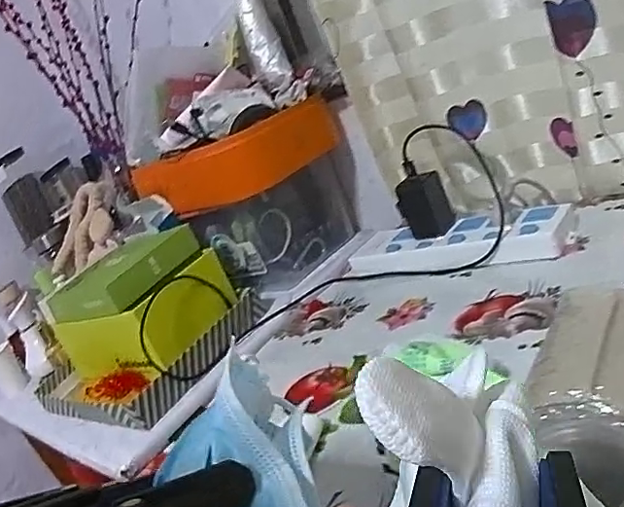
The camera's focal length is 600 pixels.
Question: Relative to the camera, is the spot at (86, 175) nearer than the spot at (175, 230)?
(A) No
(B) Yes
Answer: (A) No

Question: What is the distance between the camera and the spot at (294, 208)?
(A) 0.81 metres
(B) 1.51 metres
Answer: (A) 0.81 metres

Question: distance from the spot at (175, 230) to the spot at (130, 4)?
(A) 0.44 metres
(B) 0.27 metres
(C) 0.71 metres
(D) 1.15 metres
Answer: (A) 0.44 metres

